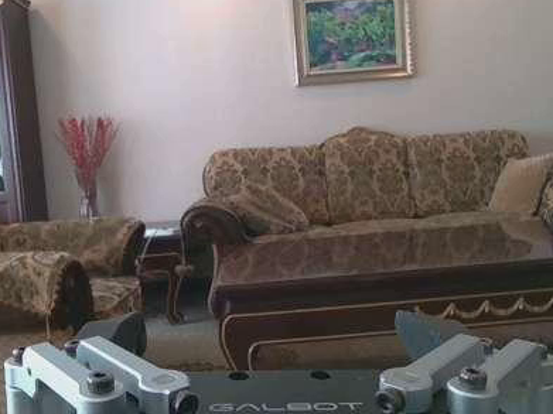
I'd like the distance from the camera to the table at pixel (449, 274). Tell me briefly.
It's about 176 cm away.

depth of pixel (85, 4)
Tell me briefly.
Estimated at 370 cm.

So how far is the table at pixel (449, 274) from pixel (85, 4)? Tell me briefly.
I'd say 311 cm.

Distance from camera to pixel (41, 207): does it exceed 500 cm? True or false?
False

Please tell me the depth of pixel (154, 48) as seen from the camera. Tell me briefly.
Its depth is about 375 cm.

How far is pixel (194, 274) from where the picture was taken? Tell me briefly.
It's 357 cm away.

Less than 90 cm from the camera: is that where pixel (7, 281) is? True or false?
False

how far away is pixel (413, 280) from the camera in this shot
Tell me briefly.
176 cm, roughly.

